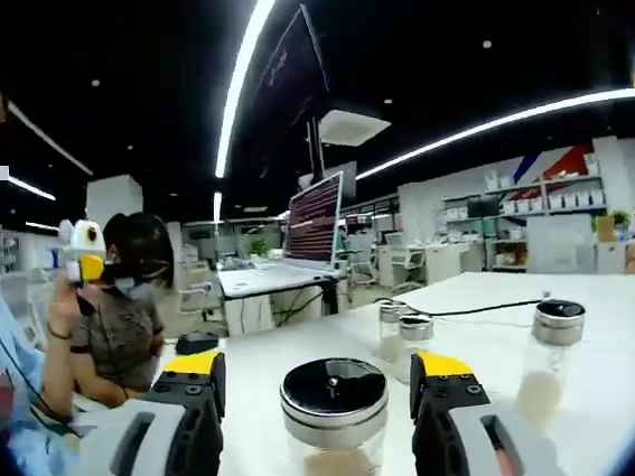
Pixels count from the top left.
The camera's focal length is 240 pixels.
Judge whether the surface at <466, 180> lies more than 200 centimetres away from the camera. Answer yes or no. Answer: Yes
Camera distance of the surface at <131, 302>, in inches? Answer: About 20 inches
